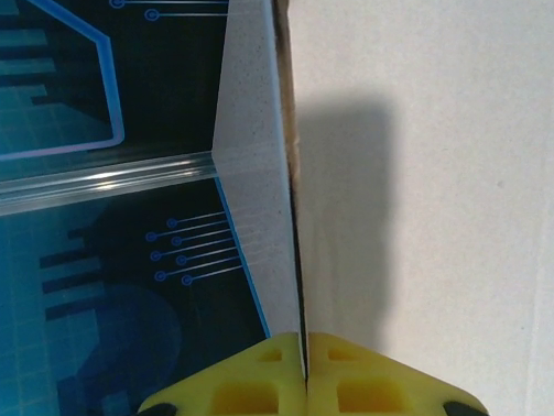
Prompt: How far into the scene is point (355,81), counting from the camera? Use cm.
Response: 29.0cm

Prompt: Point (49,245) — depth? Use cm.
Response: 71.3cm

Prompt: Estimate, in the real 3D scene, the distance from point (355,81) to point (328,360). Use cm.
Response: 24.5cm

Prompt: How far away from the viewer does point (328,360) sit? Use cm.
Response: 7.8cm

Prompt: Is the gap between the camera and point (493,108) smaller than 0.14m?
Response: no

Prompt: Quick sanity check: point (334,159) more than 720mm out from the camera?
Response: no

